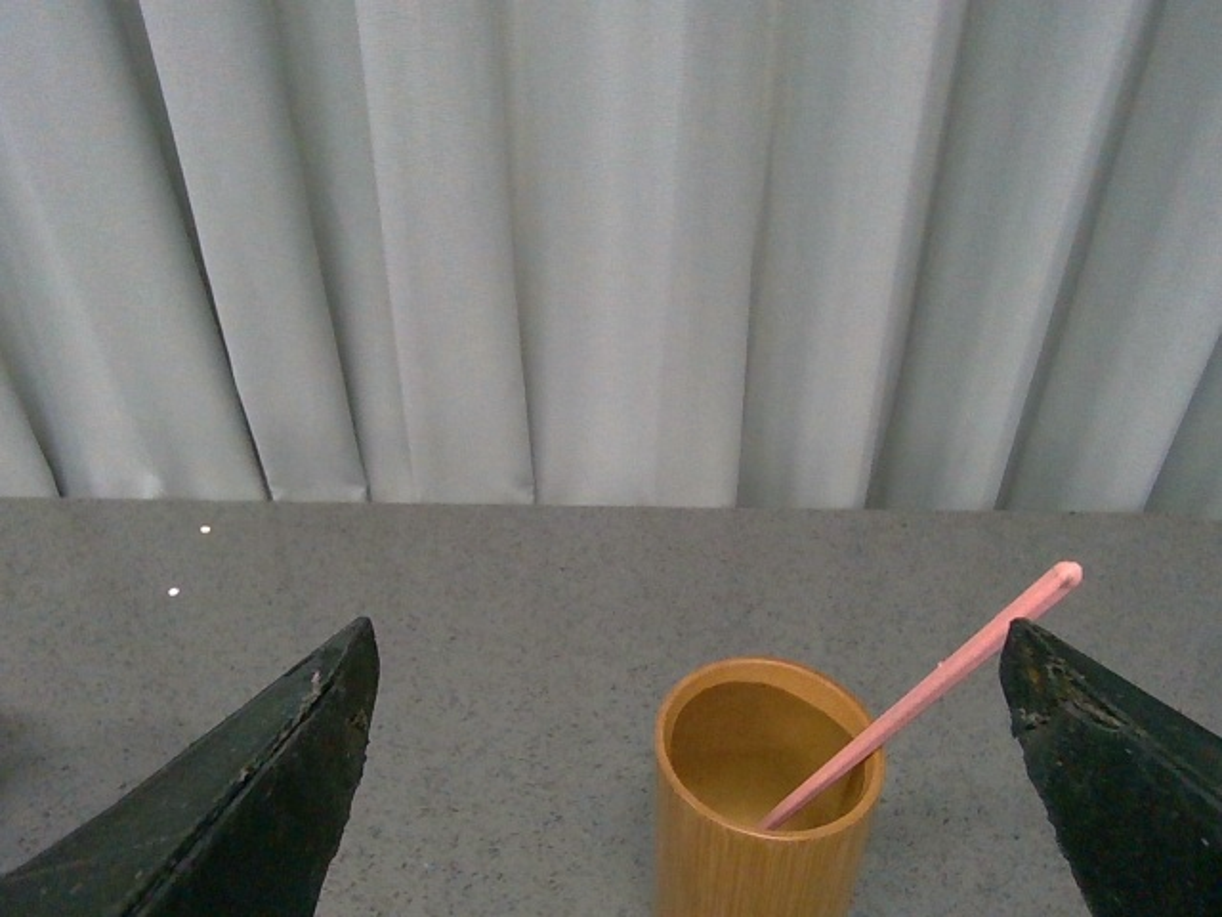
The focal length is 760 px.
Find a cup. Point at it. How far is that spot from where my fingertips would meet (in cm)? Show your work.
Where the fingertips would meet: at (671, 639), depth ≈ 10.0 cm
Cup: at (745, 726), depth ≈ 32.2 cm
Forward = object depth - fingertip depth = 32.2 - 10.0 = 22.2 cm
Right of the fingertips ≈ 4.9 cm
Down from the fingertips ≈ 8.7 cm
Total distance = √(forward² + right² + down²) = √(22.2² + 4.9² + 8.7²) = 24.3 cm
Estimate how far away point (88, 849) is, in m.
0.062
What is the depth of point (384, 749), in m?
0.423
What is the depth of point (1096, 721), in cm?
8.2
